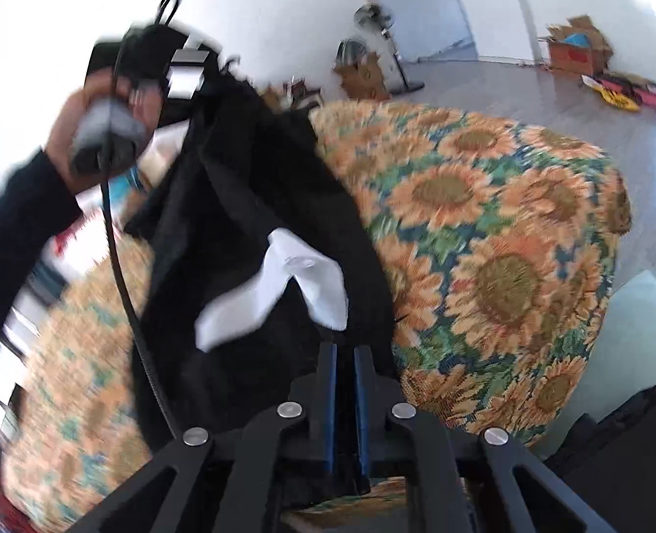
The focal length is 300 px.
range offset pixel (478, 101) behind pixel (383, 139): 1.57 m.
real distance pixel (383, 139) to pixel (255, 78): 2.65 m.
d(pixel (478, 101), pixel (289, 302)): 2.44 m.
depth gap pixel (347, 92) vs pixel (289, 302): 2.47 m.
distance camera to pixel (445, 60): 2.99 m.
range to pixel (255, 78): 2.29 m.
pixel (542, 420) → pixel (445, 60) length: 4.18 m.
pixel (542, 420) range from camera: 0.20 m.
